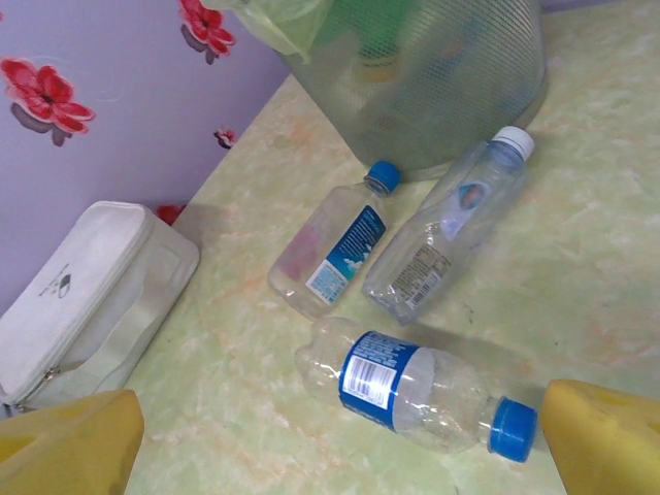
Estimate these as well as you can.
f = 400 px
Q: In terms of depth, which comes first from the camera: the white-cap bottle at pixel <449, 227> or the blue-cap bottle at pixel <335, 253>?
A: white-cap bottle
Q: The spot at pixel <469, 43> or the spot at pixel <391, 124>, which one's closer?
A: spot at pixel <469, 43>
Q: For this image, determine the depth of the bin at pixel <453, 72>. Use mm. Number only.
A: 300
Q: Is the spot at pixel <296, 216> at less than 880 mm from the camera? (yes/no)
A: yes
Q: How much farther than the spot at pixel <470, 424> is the spot at pixel <258, 237> from the camera? Use mm. Number only.
A: 274
